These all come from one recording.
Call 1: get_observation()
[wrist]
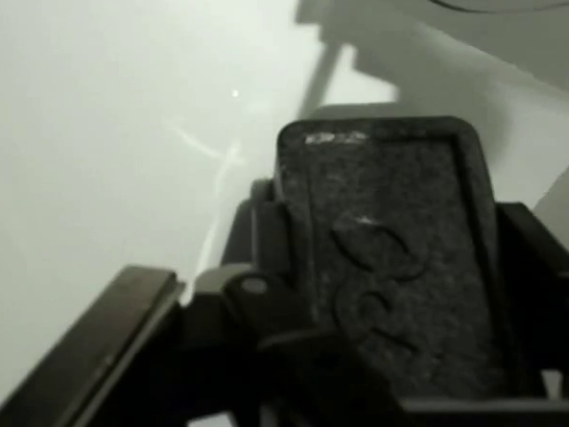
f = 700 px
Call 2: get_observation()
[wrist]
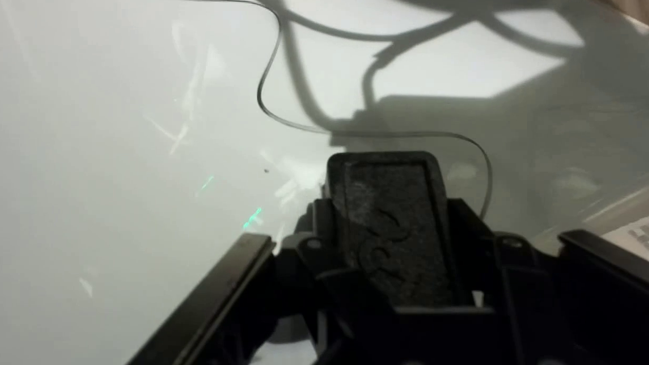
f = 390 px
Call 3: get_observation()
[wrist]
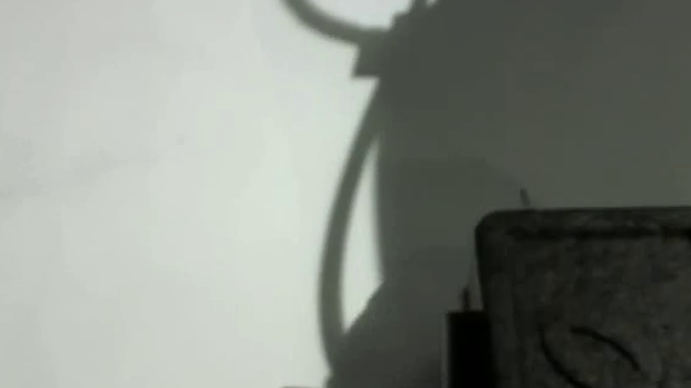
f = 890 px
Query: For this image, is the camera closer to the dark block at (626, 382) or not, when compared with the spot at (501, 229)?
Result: yes
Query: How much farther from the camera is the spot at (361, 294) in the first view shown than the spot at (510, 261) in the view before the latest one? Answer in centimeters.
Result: 3.4 cm
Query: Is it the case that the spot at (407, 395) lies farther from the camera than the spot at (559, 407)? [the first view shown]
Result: yes
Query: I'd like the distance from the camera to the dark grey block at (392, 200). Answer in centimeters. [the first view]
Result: around 16.0 cm
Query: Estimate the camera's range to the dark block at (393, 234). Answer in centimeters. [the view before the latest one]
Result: around 15.3 cm
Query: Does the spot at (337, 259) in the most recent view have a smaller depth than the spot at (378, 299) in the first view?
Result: no
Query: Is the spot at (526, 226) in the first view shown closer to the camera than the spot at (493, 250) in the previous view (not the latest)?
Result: no
